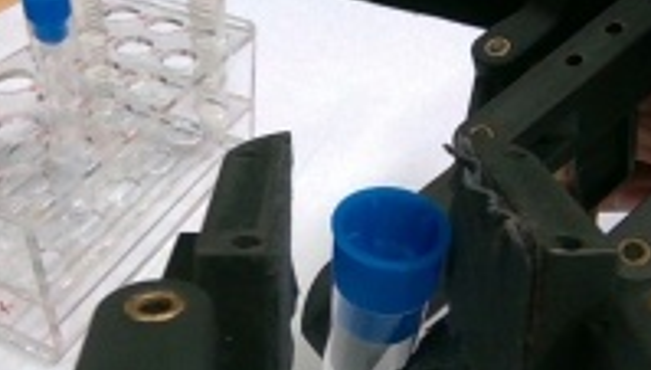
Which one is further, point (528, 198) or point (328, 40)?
point (328, 40)

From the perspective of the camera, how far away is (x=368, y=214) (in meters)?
0.10

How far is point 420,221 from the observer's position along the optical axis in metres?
0.10

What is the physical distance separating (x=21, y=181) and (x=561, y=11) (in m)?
0.18

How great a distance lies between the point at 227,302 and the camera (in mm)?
79

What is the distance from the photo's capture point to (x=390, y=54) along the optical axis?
1.522 ft

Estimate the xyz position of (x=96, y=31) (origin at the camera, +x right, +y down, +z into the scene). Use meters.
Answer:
(-0.102, -0.068, 0.311)

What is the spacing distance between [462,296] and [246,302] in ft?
0.13

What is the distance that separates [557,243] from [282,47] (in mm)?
402

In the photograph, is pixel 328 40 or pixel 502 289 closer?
pixel 502 289

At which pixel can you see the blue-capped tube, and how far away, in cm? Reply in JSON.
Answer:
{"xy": [368, 319], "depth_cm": 10.3}

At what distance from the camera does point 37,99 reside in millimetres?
273

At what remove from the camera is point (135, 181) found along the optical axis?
0.30 metres

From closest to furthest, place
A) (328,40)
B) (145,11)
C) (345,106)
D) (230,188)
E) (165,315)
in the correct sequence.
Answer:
(165,315), (230,188), (145,11), (345,106), (328,40)

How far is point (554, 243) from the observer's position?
7.2 cm

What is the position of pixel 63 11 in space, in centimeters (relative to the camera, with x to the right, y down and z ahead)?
(-9.1, -6.0, 24.3)

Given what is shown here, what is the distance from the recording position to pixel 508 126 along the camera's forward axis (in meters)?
0.14
